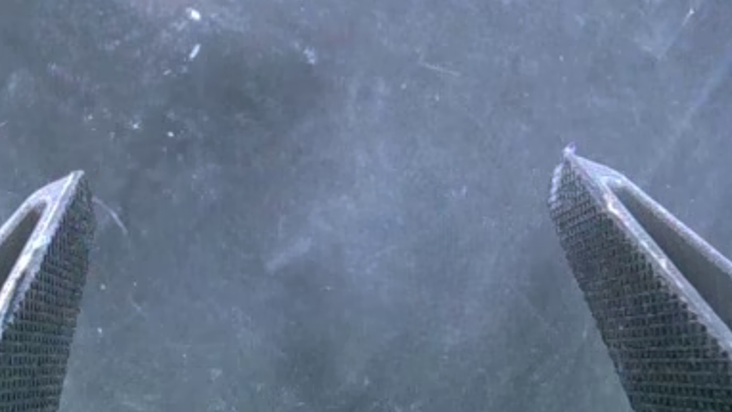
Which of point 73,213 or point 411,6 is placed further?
point 411,6

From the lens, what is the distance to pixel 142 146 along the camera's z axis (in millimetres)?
230

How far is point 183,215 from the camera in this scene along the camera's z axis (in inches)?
9.09

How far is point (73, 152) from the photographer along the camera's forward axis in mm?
222

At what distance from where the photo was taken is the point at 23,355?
8.3 centimetres

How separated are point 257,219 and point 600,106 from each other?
0.16 metres

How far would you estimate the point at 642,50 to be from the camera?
0.31 meters

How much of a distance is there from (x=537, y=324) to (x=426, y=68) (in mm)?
117

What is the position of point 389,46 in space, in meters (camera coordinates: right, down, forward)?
(0.009, -0.068, 0.269)

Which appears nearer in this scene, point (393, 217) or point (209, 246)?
point (209, 246)

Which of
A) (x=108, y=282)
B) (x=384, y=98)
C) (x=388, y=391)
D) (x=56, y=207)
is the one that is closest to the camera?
(x=56, y=207)

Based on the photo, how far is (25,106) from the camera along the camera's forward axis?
0.22 metres

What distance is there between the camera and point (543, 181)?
28.0 centimetres

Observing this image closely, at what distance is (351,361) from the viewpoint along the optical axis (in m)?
0.24

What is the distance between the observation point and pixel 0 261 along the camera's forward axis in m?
0.09

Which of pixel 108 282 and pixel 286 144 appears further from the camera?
pixel 286 144

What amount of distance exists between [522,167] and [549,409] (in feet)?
0.33

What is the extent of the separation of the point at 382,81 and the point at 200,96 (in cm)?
7.7

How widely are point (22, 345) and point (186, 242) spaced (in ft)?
0.49

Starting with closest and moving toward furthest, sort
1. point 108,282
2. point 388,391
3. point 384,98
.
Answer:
point 108,282
point 388,391
point 384,98

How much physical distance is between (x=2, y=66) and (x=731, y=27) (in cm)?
33.2

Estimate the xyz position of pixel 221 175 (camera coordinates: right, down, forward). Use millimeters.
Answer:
(-57, -12, 238)

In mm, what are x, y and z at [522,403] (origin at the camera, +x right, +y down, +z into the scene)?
(61, 79, 260)
